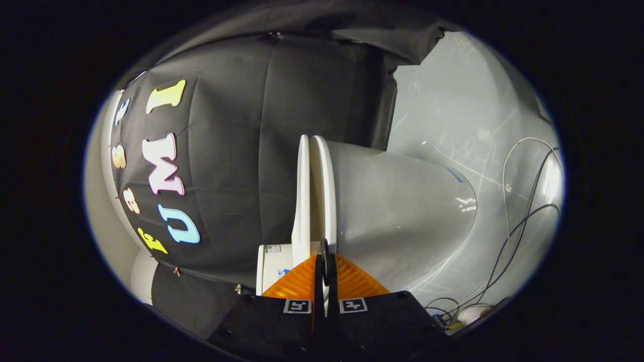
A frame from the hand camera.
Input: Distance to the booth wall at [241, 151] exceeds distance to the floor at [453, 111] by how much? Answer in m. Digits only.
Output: 0.334
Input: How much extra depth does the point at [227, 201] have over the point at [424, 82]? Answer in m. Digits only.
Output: 0.349
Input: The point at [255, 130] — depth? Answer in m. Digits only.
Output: 0.575
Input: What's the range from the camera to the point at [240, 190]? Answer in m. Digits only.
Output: 0.673
